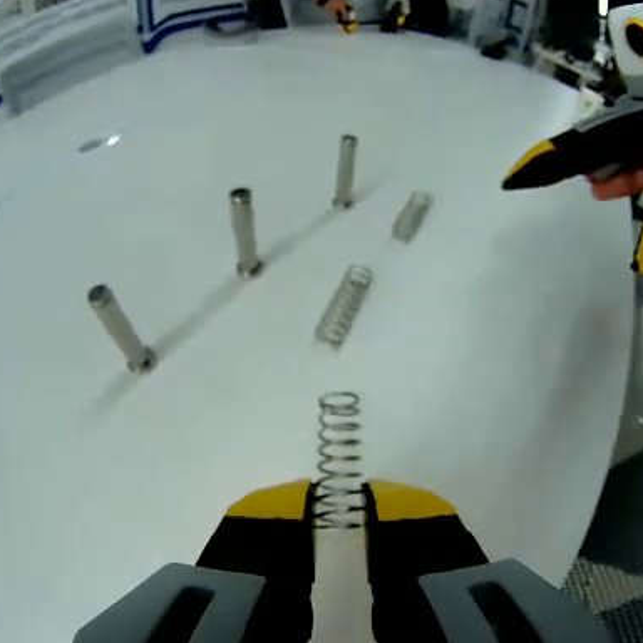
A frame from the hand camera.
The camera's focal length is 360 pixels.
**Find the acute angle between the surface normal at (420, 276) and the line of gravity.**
around 0 deg

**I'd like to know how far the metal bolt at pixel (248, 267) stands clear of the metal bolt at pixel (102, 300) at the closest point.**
around 7 cm

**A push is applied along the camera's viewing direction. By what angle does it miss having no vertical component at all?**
around 54 deg

